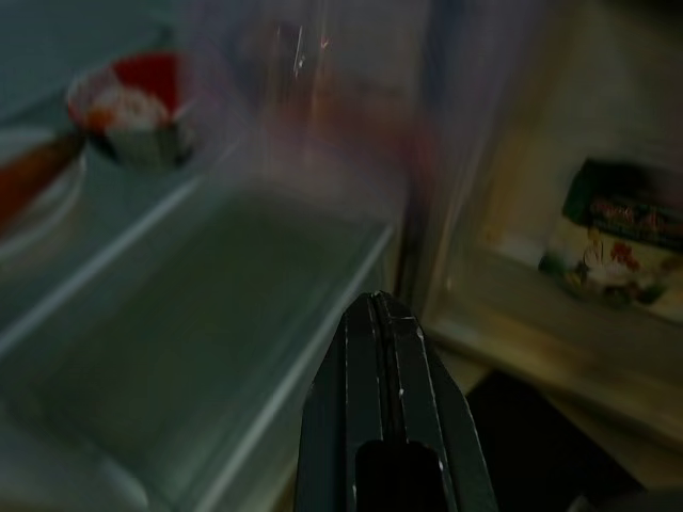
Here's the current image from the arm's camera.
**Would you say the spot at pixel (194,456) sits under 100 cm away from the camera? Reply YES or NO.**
YES.

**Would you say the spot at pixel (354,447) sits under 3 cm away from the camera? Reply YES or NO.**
NO.

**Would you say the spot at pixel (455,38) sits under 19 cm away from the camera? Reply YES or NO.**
NO.

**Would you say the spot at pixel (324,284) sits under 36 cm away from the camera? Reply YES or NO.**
NO.

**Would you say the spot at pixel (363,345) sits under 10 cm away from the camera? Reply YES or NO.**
YES.

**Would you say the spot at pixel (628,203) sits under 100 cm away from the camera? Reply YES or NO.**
YES.

